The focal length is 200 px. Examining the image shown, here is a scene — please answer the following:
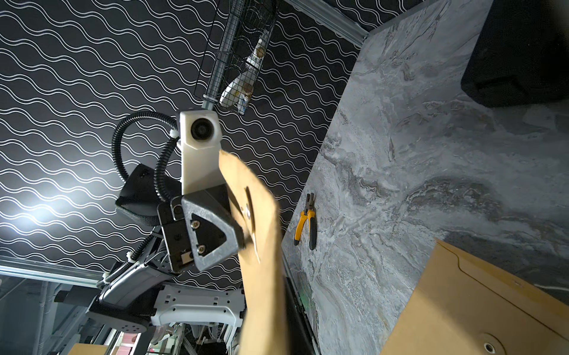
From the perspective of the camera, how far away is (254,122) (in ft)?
2.234

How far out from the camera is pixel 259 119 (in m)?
0.682

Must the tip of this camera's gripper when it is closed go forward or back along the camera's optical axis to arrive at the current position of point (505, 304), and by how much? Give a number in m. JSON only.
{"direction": "forward", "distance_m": 0.109}

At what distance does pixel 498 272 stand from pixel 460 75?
27.3 centimetres

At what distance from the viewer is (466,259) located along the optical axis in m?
0.238

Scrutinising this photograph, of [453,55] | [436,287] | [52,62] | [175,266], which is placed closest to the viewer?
[175,266]

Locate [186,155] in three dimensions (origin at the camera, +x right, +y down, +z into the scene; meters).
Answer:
(-0.075, -0.015, 0.169)

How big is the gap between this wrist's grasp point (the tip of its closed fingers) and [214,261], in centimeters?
8.5

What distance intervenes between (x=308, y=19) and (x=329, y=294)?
746 mm

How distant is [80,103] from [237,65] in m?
0.454

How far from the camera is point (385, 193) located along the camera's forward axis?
0.383 metres

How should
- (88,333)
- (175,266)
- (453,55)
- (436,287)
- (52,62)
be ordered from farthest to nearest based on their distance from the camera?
(52,62), (88,333), (453,55), (436,287), (175,266)

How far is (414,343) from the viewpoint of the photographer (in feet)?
0.879

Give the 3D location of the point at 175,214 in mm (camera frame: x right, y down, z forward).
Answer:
(-100, 38, 200)

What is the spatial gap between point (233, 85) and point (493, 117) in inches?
18.31

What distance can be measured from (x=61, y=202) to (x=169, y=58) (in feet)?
1.730

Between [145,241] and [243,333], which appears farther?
[145,241]

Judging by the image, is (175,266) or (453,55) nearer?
(175,266)

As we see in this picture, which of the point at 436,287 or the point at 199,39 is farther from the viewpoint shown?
the point at 199,39

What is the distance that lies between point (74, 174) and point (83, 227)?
166mm

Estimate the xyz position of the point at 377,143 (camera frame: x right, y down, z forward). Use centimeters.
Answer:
(22.6, -6.3, 44.3)

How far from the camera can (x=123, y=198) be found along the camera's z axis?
0.247m

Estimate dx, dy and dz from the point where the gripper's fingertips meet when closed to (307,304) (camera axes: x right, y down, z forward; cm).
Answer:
(8.0, 25.7, 40.6)

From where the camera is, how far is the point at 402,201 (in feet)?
1.134

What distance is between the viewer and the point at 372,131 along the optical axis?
47.0 cm

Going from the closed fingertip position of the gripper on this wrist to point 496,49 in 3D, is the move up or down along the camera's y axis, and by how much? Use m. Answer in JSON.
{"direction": "up", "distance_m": 0.181}

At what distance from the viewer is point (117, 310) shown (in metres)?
0.368
